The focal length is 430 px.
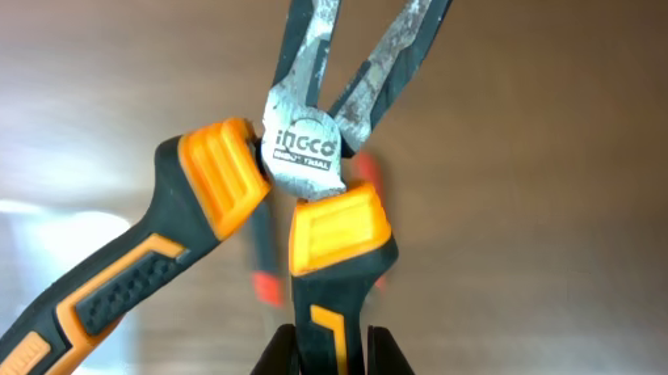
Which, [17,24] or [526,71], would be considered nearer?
[526,71]

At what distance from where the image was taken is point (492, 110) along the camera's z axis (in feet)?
1.08

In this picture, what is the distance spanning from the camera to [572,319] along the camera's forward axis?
32.2 cm

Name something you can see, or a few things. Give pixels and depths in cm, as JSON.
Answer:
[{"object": "pliers", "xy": [310, 152], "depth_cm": 7.9}]

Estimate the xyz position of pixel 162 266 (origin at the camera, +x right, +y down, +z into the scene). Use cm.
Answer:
(-3.2, 1.5, 7.8)

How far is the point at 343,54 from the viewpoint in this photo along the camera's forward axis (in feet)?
1.11

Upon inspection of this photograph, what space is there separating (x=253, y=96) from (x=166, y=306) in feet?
0.61

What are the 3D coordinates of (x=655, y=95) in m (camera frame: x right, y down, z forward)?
(0.244, -0.070, 0.319)

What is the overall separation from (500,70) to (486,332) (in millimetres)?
203

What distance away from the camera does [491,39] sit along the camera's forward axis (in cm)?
32.9

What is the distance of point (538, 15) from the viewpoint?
32.7cm

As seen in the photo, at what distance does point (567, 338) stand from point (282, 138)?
33.1cm

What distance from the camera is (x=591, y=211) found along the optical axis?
0.32 m

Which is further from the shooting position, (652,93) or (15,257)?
(15,257)

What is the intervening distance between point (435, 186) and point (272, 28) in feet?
0.60

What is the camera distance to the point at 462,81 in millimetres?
331

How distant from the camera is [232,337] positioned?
342 millimetres
